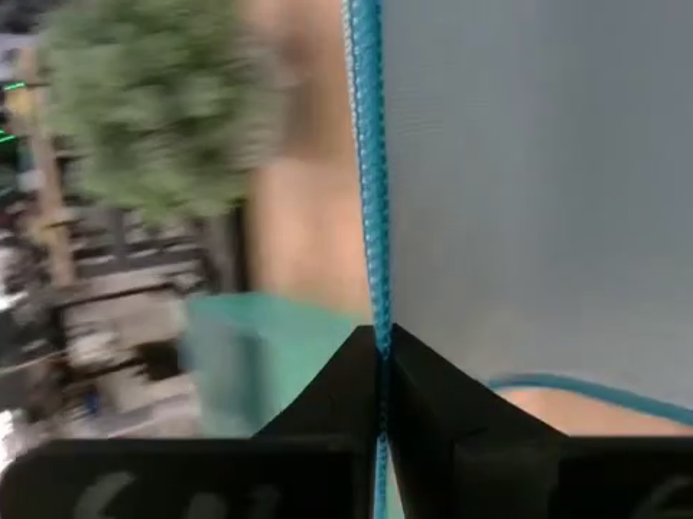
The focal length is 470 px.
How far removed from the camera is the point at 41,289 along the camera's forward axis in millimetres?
2725

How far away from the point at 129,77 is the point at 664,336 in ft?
0.792

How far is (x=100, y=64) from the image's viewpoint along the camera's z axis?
0.215 m

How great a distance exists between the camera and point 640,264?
6.22 inches

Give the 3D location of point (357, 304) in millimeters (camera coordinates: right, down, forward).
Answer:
(6, 28, 292)

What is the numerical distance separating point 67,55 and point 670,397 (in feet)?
0.973

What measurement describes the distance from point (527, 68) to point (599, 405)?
13.0cm

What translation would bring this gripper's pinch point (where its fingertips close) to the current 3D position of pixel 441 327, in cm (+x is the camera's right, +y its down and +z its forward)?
(4.1, 1.4, 12.9)

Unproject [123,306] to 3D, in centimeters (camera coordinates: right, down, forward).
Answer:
(-152.6, 32.0, 312.9)

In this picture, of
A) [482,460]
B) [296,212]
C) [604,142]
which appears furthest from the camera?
[296,212]

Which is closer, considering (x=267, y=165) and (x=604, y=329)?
(x=604, y=329)

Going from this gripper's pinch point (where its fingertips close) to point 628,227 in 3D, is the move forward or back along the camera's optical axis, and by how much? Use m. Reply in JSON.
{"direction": "forward", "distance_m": 0.049}

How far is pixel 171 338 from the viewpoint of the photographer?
3.224 m

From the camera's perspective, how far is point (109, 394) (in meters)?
3.091

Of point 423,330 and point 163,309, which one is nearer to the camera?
point 423,330

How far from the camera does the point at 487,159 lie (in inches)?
7.84

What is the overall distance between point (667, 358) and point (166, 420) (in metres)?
3.596

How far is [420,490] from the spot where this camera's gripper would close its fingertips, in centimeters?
4.1

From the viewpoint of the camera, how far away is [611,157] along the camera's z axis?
16.0 cm

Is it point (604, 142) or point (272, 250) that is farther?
point (272, 250)

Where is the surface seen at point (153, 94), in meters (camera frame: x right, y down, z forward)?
(-0.092, -0.079, 0.219)

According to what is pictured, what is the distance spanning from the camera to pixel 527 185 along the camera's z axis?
0.611 ft

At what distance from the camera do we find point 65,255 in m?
2.496

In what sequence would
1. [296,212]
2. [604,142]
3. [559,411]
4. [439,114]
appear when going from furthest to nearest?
[296,212]
[439,114]
[559,411]
[604,142]

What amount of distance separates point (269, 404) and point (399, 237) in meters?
0.233

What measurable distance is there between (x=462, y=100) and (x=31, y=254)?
10.331 ft

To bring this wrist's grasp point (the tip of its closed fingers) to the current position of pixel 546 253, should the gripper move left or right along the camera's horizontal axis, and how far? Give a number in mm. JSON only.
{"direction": "right", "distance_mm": 71}
